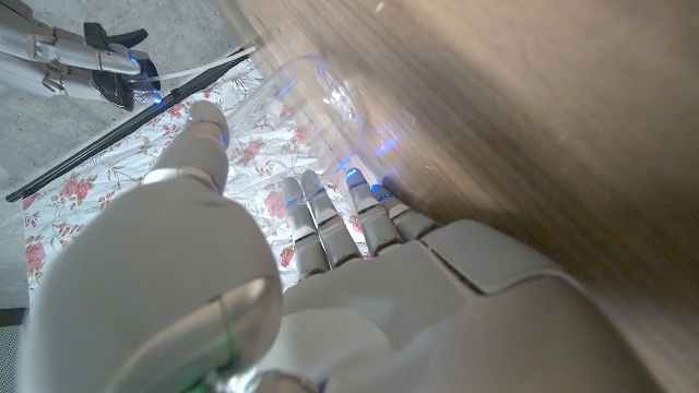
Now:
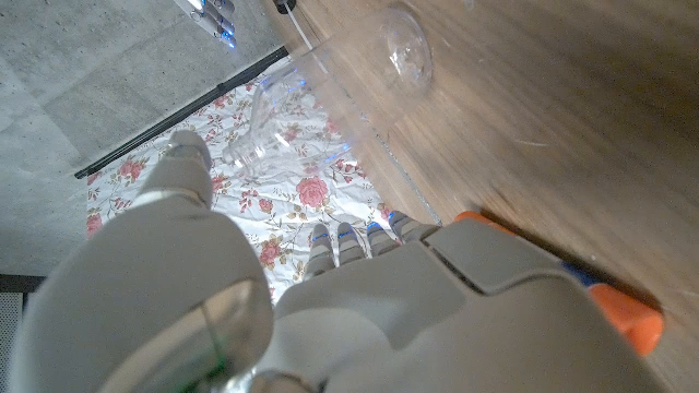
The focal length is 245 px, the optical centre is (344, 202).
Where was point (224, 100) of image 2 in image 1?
[180, 109]
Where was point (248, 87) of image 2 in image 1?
[206, 94]
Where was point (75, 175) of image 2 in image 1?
[7, 198]
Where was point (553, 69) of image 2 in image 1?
[491, 203]
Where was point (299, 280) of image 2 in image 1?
hidden
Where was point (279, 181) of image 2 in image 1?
[246, 197]
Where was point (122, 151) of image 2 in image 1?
[64, 168]
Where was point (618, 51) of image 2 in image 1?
[546, 222]
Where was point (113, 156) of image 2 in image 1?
[52, 175]
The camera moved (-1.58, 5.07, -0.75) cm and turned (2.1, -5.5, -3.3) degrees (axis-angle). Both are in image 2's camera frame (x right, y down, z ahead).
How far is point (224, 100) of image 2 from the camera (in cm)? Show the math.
Match in image 1: (180, 109)
Lens distortion: small, but non-square pixels can throw off triangulation
Depth ≈ 84.6 cm
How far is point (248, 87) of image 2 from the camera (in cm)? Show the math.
Match in image 1: (206, 94)
Lens distortion: small, but non-square pixels can throw off triangulation
Depth ≈ 83.6 cm
